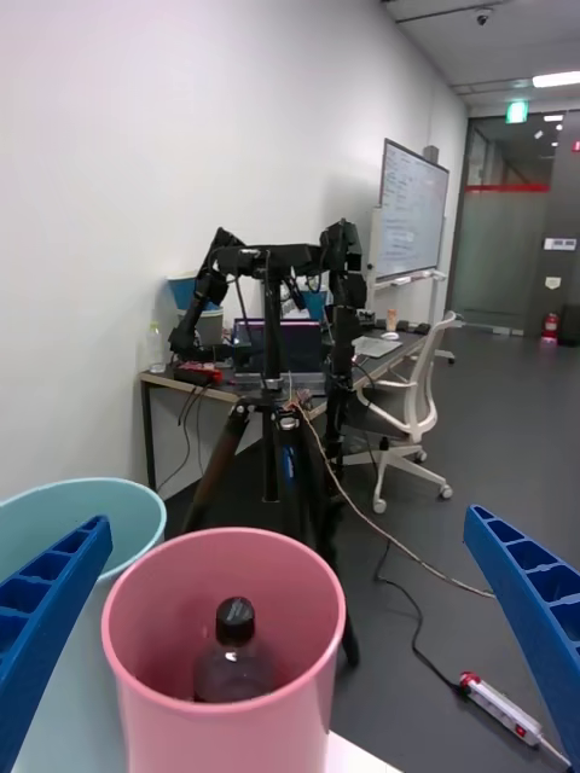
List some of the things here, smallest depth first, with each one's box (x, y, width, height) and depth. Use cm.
clear plastic bottle: [193, 597, 83, 106]; 34.6 cm
pink plastic cup: [102, 529, 244, 244]; 38.4 cm
light blue plastic cup: [0, 478, 167, 295]; 38.4 cm
black tripod: [184, 269, 176, 398]; 91.7 cm
white power strip: [460, 672, 110, 96]; 126.9 cm
blue bin: [168, 272, 52, 40]; 192.6 cm
laptop: [232, 318, 93, 76]; 195.3 cm
clear plastic bottle: [147, 321, 19, 52]; 198.0 cm
white office chair: [343, 312, 114, 201]; 235.2 cm
laptop: [353, 336, 49, 23]; 244.5 cm
blue bin: [302, 290, 25, 31]; 278.7 cm
whiteboard: [376, 140, 72, 141]; 363.8 cm
green exit sign: [506, 100, 22, 24]; 568.8 cm
red fire extinguisher: [541, 313, 18, 31]; 578.9 cm

